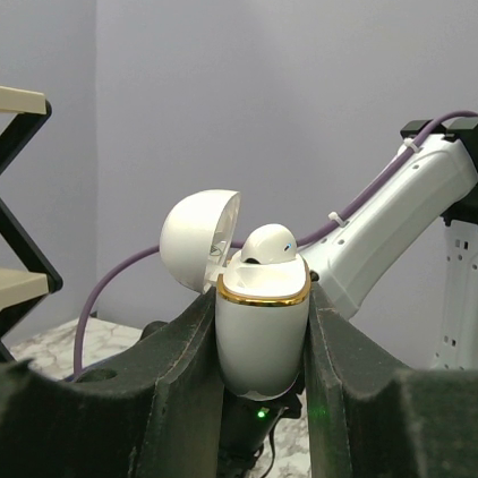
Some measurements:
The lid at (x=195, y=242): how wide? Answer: 21 millimeters
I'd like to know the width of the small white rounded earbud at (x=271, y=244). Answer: 15 millimeters
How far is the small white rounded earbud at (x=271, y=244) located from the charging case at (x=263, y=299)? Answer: 25 millimeters
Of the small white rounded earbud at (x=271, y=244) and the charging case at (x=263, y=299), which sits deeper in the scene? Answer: the small white rounded earbud
